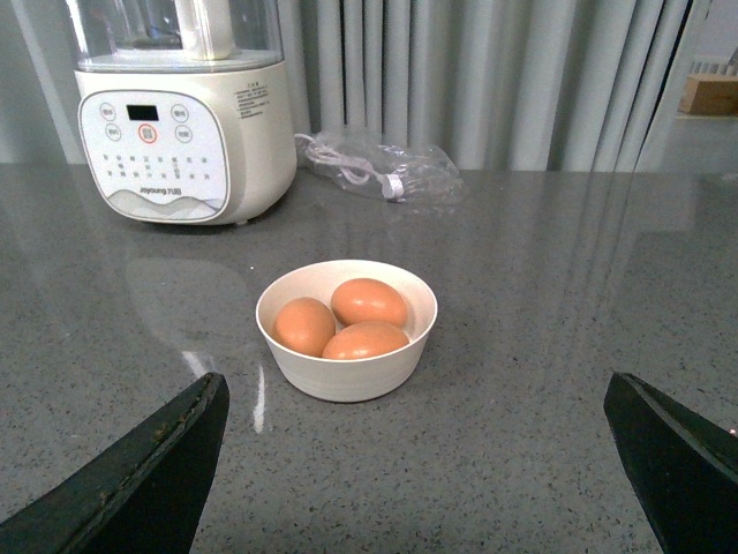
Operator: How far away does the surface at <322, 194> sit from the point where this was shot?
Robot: 62.5 cm
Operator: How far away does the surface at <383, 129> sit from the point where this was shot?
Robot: 70.7 cm
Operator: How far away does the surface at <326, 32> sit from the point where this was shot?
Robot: 62.5 cm
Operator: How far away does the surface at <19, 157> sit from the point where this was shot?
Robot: 76.3 cm
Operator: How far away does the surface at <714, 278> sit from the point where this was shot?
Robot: 42.1 cm
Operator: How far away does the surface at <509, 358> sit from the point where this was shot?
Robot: 32.5 cm
